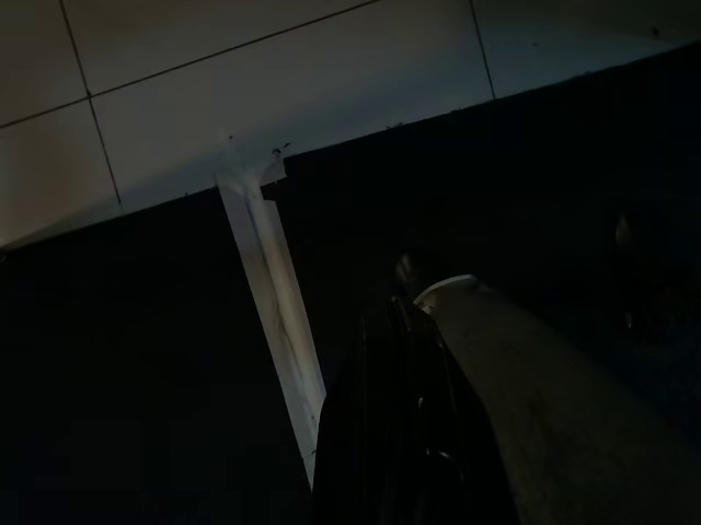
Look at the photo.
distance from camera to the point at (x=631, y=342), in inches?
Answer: 22.8 in
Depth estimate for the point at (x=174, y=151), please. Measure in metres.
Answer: 0.608 m
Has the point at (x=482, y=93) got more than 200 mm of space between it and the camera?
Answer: Yes
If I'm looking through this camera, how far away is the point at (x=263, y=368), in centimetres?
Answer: 62.9 cm
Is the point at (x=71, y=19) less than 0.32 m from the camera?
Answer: No
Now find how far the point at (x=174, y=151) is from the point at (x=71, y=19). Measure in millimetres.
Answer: 231 mm
